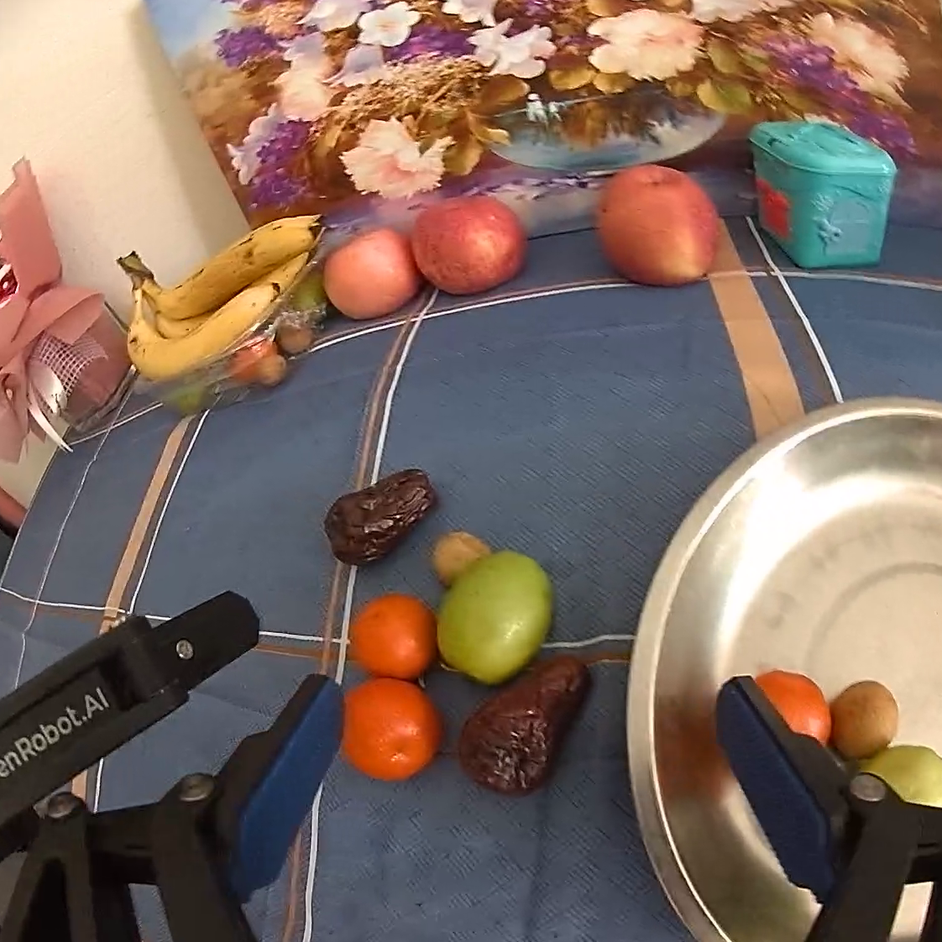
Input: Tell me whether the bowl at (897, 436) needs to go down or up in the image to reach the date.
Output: down
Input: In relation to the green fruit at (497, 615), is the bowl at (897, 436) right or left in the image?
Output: right
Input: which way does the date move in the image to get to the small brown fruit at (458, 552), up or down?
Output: up
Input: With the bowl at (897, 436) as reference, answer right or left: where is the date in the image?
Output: left
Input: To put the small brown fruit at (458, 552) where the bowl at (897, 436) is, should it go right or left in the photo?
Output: right
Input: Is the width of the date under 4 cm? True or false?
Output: true
